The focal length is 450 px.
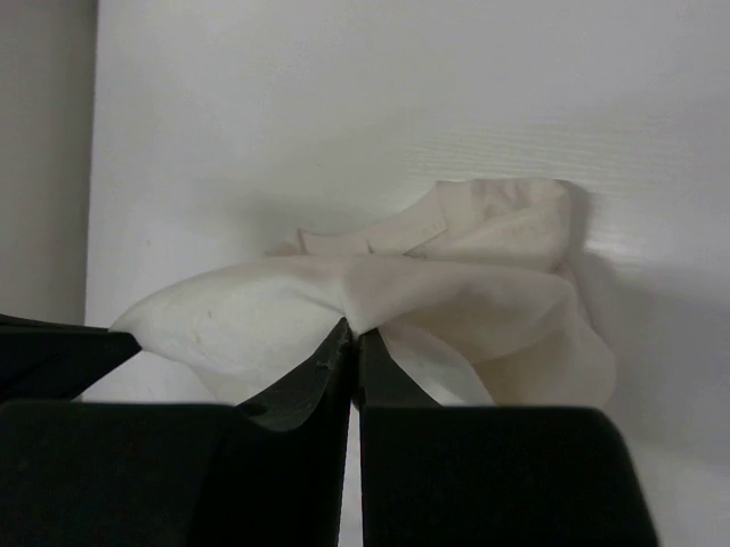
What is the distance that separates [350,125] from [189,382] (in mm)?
317

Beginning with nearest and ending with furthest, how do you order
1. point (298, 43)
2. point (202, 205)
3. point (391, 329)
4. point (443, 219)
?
point (391, 329) < point (443, 219) < point (298, 43) < point (202, 205)

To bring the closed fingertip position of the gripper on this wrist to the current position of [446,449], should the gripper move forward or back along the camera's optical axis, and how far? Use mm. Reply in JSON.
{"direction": "back", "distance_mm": 117}

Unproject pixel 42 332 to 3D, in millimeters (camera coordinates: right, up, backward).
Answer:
(-180, -34, -240)

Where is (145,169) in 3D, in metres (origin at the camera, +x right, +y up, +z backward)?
(-0.259, 0.114, -0.501)

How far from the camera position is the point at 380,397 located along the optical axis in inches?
3.26

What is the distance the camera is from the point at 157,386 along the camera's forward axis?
0.507 meters

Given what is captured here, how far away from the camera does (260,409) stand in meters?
0.074

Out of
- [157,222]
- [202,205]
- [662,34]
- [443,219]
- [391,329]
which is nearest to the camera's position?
[391,329]

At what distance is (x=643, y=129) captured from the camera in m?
0.219

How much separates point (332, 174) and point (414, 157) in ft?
0.237

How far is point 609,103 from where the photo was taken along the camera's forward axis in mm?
228

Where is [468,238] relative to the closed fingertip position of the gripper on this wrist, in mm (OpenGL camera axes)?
(62, 38, -121)

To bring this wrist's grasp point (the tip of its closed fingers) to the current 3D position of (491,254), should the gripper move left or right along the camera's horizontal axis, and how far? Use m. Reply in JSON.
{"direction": "right", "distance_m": 0.073}

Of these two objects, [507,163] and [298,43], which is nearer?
[507,163]

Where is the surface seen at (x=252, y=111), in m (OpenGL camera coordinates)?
(-0.107, 0.139, -0.390)

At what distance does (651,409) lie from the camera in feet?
0.728

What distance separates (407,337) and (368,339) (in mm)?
33

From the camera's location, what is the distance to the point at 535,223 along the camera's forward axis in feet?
0.797

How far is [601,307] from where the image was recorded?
233 mm

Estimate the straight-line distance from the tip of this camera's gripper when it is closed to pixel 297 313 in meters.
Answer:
0.029

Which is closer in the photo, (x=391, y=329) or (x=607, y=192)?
(x=391, y=329)

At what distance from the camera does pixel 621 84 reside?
22.4cm

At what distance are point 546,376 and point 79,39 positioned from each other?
69.4cm

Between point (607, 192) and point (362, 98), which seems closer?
point (607, 192)

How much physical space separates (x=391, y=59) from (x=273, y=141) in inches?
4.97

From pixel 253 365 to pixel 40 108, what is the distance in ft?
1.925
